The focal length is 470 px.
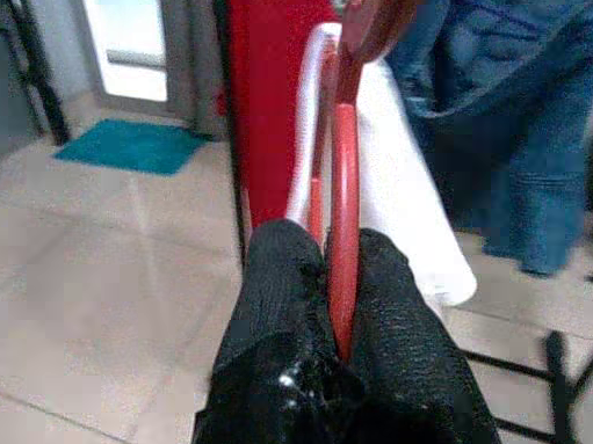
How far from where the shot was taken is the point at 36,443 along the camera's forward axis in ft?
2.789

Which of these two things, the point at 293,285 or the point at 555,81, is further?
the point at 555,81

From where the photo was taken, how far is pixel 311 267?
0.242 ft

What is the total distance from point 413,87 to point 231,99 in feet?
0.945

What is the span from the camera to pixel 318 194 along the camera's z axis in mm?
151

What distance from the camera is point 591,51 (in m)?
0.440

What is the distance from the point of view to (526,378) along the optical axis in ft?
3.120

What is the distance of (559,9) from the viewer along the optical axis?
47.8 centimetres

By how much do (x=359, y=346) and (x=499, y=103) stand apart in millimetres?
510

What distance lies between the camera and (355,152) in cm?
8.2

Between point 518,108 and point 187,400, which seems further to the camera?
point 187,400

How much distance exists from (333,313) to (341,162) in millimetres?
26

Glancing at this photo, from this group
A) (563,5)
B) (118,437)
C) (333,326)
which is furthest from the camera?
(118,437)

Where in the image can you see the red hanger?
(344, 180)

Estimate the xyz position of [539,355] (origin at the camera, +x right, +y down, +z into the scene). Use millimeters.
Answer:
(502, 276, 988)

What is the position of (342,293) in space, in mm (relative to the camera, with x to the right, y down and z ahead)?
(7, 10, 69)

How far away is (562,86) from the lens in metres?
0.473

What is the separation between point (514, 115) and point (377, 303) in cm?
53.2
